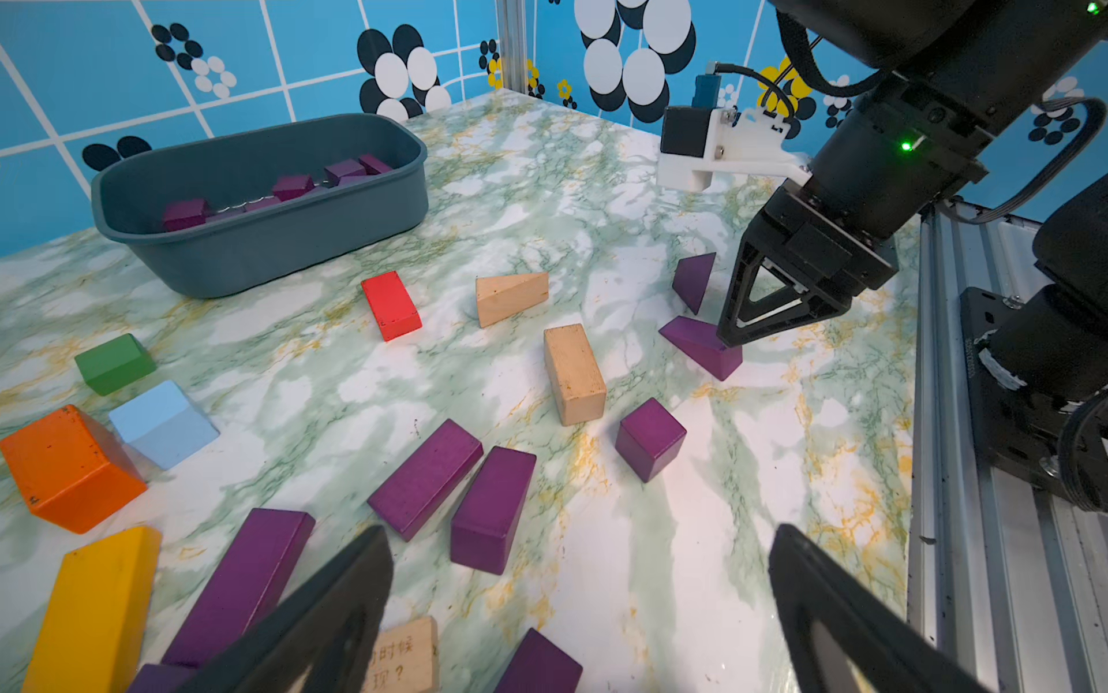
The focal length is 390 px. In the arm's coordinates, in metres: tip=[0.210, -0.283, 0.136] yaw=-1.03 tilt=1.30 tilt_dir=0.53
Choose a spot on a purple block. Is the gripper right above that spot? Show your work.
Purple block: at (538, 662)
Going straight down, the gripper lands at: (561, 651)
Gap right in the picture ≈ -0.011 m
Gap up in the picture ≈ -0.004 m
Picture right, in the arm's axes = (cos(yaw), sin(yaw)) = (cos(-1.03), sin(-1.03)) = (0.515, -0.857)
Picture up, in the arm's axes = (-sin(yaw), cos(yaw)) = (0.857, 0.515)
Move = gap right · picture right + gap up · picture up = -0.011 · (0.515, -0.857) + (-0.004) · (0.857, 0.515) = (-0.009, 0.007) m
New position = tip + move = (0.210, -0.283) + (-0.009, 0.007) = (0.201, -0.276) m
Distance to move = √((-0.009)² + 0.007²) = 0.011 m
Lined up (within 0.02 m)? 0.011 < 0.02, so yes
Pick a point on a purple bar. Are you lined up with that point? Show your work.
Purple bar: at (493, 509)
Going straight down, the gripper lands at: (561, 651)
Gap right in the picture ≈ -0.038 m
Gap up in the picture ≈ 0.053 m
Picture right, in the arm's axes = (cos(yaw), sin(yaw)) = (cos(-1.03), sin(-1.03)) = (0.515, -0.857)
Picture up, in the arm's axes = (-sin(yaw), cos(yaw)) = (0.857, 0.515)
Move = gap right · picture right + gap up · picture up = -0.038 · (0.515, -0.857) + 0.053 · (0.857, 0.515) = (0.026, 0.060) m
New position = tip + move = (0.210, -0.283) + (0.026, 0.060) = (0.236, -0.223) m
Distance to move = √(0.026² + 0.060²) = 0.065 m
Lined up (within 0.02 m)? 0.065 ≥ 0.02, so no
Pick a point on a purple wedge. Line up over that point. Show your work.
Purple wedge: at (702, 350)
Going straight down, the gripper lands at: (561, 651)
Gap right in the picture ≈ 0.103 m
Gap up in the picture ≈ 0.169 m
Picture right, in the arm's axes = (cos(yaw), sin(yaw)) = (cos(-1.03), sin(-1.03)) = (0.515, -0.857)
Picture up, in the arm's axes = (-sin(yaw), cos(yaw)) = (0.857, 0.515)
Move = gap right · picture right + gap up · picture up = 0.103 · (0.515, -0.857) + 0.169 · (0.857, 0.515) = (0.198, -0.001) m
New position = tip + move = (0.210, -0.283) + (0.198, -0.001) = (0.408, -0.284) m
Distance to move = √(0.198² + (-0.001)²) = 0.198 m
Lined up to begin with (within 0.02 m)? 0.198 ≥ 0.02, so no
